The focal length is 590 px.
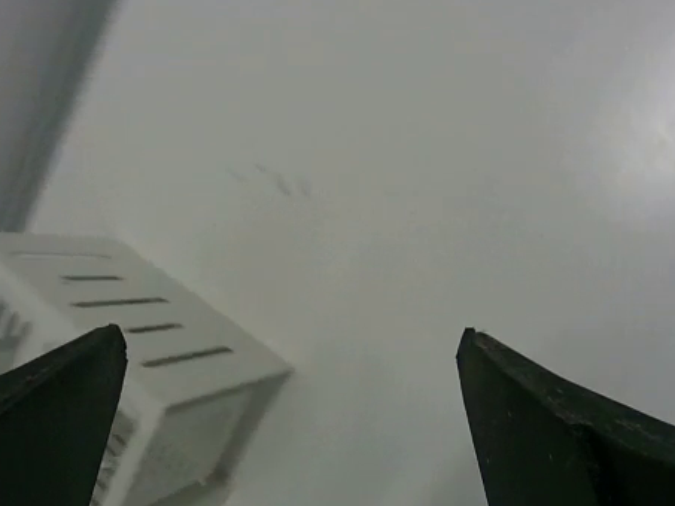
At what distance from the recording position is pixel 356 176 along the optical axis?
364 mm

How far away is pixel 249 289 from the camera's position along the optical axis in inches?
15.71

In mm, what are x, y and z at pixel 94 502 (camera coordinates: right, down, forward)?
(-125, 128, 290)

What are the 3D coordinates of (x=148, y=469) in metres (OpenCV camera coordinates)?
(-0.103, 0.117, 0.309)

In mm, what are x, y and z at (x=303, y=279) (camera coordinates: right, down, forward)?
(-23, 17, 381)

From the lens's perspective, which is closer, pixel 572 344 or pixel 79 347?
pixel 79 347

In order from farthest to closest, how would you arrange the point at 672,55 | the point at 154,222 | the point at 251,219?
the point at 154,222
the point at 251,219
the point at 672,55

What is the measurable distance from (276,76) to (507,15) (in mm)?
148

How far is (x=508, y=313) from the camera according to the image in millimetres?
326

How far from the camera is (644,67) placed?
0.296m

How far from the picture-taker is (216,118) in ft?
1.341

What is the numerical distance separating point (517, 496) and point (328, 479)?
290mm

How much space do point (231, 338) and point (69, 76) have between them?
0.267 m

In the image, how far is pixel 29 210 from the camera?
49.7 centimetres

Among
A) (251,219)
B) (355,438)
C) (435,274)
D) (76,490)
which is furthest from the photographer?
(251,219)

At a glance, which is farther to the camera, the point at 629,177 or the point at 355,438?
the point at 355,438

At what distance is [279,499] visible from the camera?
39.1cm

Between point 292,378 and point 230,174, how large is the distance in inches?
5.75

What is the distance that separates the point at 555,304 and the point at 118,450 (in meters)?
0.240

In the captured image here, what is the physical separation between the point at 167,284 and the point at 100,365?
292mm

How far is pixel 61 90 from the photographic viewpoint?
18.76 inches

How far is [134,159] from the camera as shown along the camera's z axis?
17.39 inches
